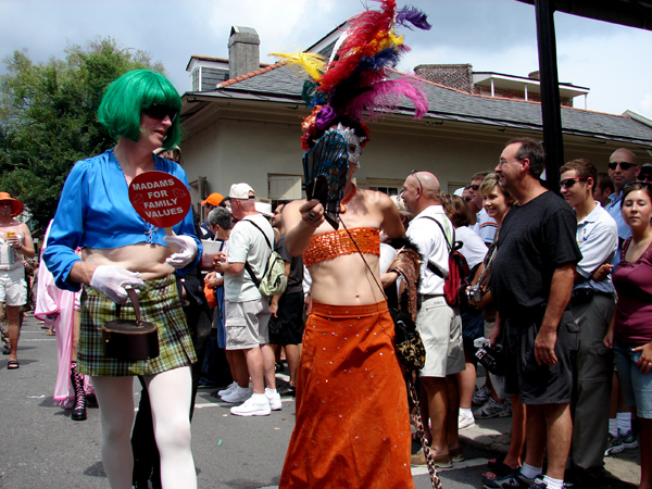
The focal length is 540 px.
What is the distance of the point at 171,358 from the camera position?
238 centimetres

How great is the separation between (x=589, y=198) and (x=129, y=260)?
3.11 metres

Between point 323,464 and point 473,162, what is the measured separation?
41.3 ft

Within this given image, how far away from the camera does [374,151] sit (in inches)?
520

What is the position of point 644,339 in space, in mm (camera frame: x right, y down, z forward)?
(1964, 585, 3314)

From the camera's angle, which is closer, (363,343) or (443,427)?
(363,343)

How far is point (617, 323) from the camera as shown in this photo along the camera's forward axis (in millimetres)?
3502

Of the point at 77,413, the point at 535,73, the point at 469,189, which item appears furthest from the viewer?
the point at 535,73

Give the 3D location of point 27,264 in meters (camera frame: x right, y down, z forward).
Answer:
(-5.73, 0.39, 10.34)

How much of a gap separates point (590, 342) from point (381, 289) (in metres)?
1.70

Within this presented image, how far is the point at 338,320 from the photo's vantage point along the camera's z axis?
2.70 m

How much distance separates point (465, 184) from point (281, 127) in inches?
207

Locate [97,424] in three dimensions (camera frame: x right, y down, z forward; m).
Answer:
(-2.10, 1.65, 4.95)

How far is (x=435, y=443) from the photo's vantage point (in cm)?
392

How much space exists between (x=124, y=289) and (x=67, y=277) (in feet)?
0.95

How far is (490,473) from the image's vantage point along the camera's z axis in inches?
143

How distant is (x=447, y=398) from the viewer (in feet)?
13.1

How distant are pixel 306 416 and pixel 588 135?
13.6 metres

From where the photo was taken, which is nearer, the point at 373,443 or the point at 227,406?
the point at 373,443

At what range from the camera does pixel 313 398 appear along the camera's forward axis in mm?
2723

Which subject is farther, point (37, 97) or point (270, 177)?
point (37, 97)

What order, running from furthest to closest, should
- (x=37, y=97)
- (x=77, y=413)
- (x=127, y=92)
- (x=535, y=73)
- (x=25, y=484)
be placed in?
1. (x=535, y=73)
2. (x=37, y=97)
3. (x=77, y=413)
4. (x=25, y=484)
5. (x=127, y=92)

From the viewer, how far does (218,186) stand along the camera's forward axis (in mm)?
11977
